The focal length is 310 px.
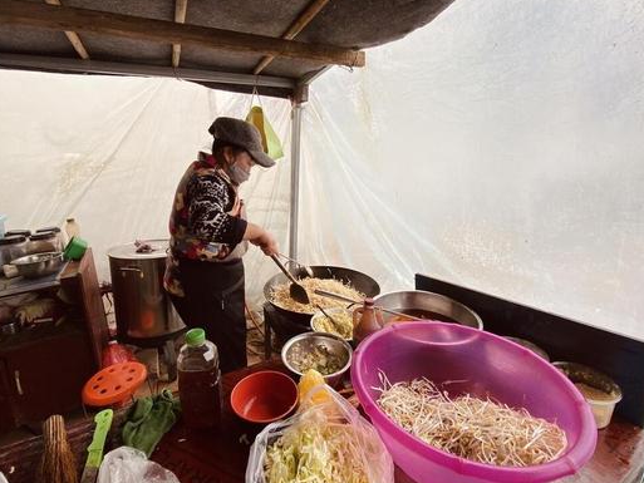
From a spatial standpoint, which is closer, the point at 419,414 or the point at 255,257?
the point at 419,414

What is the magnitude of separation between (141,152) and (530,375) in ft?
12.7

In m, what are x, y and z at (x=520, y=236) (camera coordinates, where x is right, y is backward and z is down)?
(1.13, -1.91, -0.04)

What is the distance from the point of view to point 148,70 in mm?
2507

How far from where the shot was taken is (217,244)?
2007mm

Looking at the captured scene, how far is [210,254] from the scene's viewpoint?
2008 mm

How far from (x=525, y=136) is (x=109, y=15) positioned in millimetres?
2429

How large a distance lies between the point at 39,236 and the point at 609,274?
3.77 meters

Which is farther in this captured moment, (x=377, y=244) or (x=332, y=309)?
(x=377, y=244)

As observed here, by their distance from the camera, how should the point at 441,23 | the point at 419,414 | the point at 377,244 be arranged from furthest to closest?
the point at 377,244, the point at 441,23, the point at 419,414

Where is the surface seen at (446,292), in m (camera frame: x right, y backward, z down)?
(0.69, -1.85, 0.29)

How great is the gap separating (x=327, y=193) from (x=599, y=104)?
2.41 meters

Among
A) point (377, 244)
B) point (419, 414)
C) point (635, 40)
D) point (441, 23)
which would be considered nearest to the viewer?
point (419, 414)

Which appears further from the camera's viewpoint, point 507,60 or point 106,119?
point 106,119

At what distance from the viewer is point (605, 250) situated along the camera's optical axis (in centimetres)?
163

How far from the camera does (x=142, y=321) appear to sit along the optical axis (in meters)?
2.84

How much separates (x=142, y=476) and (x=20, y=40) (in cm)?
291

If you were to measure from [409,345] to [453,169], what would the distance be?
1.47 metres

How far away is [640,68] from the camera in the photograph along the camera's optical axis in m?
1.41

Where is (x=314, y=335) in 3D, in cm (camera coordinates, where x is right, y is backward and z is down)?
(-5, -137, 41)

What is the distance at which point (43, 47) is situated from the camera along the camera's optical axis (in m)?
2.07

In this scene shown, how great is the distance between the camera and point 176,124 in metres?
3.43

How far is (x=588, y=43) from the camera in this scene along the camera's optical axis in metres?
1.53
